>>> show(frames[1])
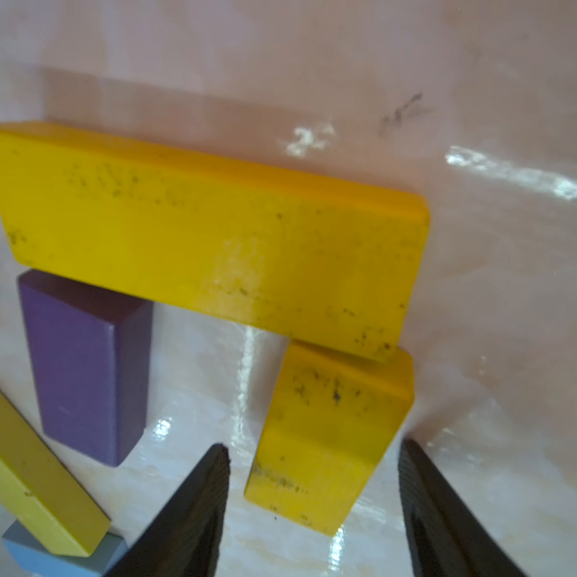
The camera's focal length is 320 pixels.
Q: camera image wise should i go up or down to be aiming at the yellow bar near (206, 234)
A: Up, in the camera frame.
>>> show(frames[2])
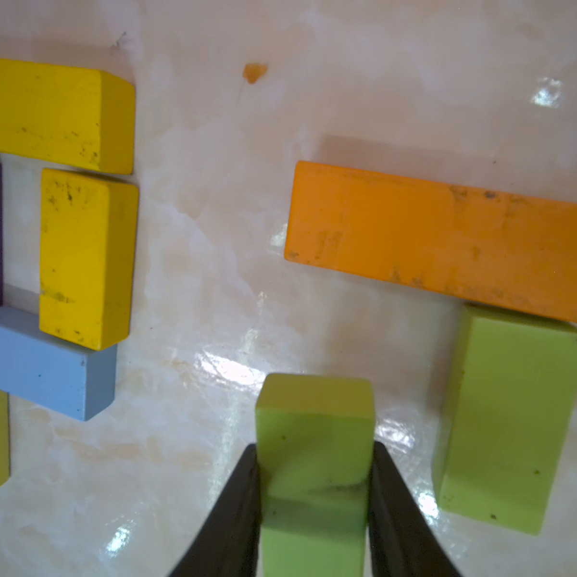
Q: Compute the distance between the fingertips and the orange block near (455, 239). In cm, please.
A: Something like 7 cm.
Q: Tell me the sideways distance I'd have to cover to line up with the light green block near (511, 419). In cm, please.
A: 6 cm right, approximately.
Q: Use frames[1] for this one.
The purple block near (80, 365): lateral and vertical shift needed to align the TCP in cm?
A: It needs 6 cm left and 3 cm up.
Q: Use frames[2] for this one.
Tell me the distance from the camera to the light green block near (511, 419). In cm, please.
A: 9 cm from the camera.
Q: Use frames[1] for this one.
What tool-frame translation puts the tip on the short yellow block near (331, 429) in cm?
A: I'd say 1 cm right, 2 cm up and 1 cm back.
